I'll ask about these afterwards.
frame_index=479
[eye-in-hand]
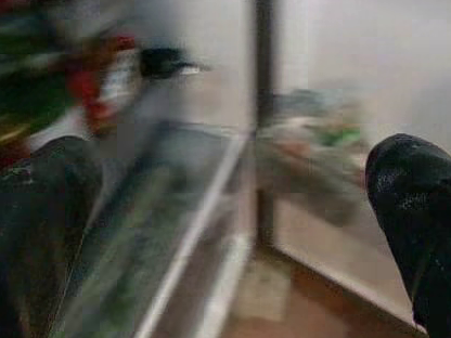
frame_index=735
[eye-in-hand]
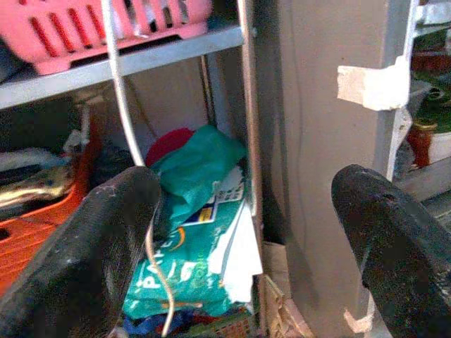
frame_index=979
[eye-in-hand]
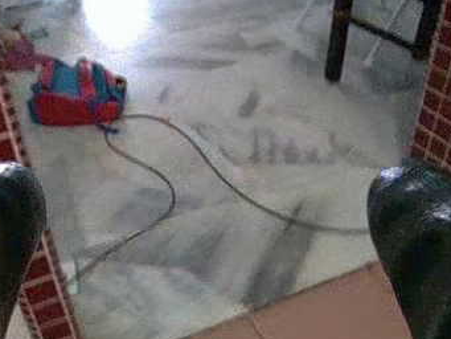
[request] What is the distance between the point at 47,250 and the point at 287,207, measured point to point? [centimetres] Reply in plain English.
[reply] The actual distance between the point at 47,250 and the point at 287,207 is close to 59.1 centimeters.
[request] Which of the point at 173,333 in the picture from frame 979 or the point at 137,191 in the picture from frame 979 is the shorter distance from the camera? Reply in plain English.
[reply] From the camera's viewpoint, the closer of the point at 173,333 in the picture from frame 979 and the point at 137,191 in the picture from frame 979 is the point at 173,333 in the picture from frame 979.
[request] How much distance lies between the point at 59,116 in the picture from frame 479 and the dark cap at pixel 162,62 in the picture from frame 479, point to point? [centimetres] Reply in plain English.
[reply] The Euclidean distance from the point at 59,116 in the picture from frame 479 to the dark cap at pixel 162,62 in the picture from frame 479 measures 15.9 centimeters.
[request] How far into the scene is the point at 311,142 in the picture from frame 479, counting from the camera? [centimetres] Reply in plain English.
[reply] The distance between the lens and the point at 311,142 in the picture from frame 479 is 48.8 centimeters.
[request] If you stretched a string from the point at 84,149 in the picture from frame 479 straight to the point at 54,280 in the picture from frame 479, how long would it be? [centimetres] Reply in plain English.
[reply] A string stretched from the point at 84,149 in the picture from frame 479 to the point at 54,280 in the picture from frame 479 would measure 3.0 centimeters.
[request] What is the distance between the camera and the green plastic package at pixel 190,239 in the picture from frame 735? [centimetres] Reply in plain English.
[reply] Looking through the camera, the green plastic package at pixel 190,239 in the picture from frame 735 is about 51.6 centimeters away.
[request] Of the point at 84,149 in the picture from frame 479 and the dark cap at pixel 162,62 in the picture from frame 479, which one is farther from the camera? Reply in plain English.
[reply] Looking at the dark cap at pixel 162,62 in the picture from frame 479 and the point at 84,149 in the picture from frame 479, the one further back is the dark cap at pixel 162,62 in the picture from frame 479.
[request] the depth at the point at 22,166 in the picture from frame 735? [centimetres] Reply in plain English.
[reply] The estimated depth of the point at 22,166 in the picture from frame 735 from the camera is 53.7 centimeters.
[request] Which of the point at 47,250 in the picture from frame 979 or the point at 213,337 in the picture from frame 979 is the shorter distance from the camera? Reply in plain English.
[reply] Between the point at 47,250 in the picture from frame 979 and the point at 213,337 in the picture from frame 979, the one closer to the camera is the point at 47,250 in the picture from frame 979.
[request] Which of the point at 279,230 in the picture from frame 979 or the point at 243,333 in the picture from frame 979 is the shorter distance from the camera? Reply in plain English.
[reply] Out of the point at 279,230 in the picture from frame 979 and the point at 243,333 in the picture from frame 979, closest to the camera is the point at 243,333 in the picture from frame 979.
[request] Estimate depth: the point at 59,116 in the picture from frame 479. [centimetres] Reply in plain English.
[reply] Along the camera's viewing axis, the point at 59,116 in the picture from frame 479 is 46.4 centimeters out.
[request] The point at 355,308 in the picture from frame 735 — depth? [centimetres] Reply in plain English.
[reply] Measured from the camera, the point at 355,308 in the picture from frame 735 is 45.6 centimeters away.
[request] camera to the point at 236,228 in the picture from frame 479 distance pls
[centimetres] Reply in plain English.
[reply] From where the picture was taken, the point at 236,228 in the picture from frame 479 is about 80.4 centimeters away.
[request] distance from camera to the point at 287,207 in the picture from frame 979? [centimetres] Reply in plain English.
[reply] The z-distance from the camera to the point at 287,207 in the picture from frame 979 is 118.8 centimeters.
